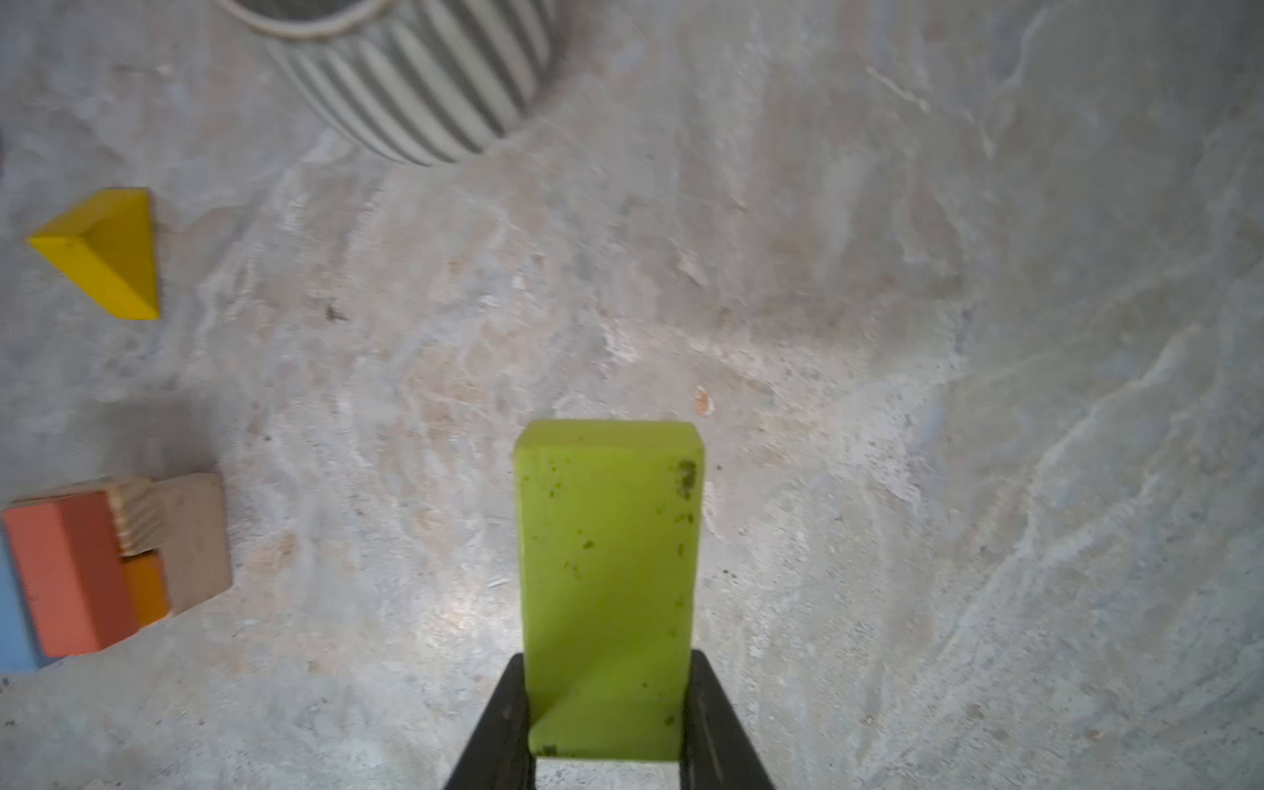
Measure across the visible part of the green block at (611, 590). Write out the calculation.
True size ≈ 2.8 cm
Edge pixels: (521, 588), (692, 592)
Apparent size = sqrt((692 - 521)^2 + (592 - 588)^2) = 171 px
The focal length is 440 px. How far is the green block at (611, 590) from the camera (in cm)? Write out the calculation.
Depth = focal length * true size / apparent size = 440 * 2.8 / 171 = 7.2 cm
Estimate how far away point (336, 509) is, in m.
0.223
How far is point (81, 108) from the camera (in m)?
0.217
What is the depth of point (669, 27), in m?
0.172
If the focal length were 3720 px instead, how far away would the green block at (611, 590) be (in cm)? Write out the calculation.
Depth = focal length * true size / apparent size = 3720 * 2.8 / 171 = 60.9 cm
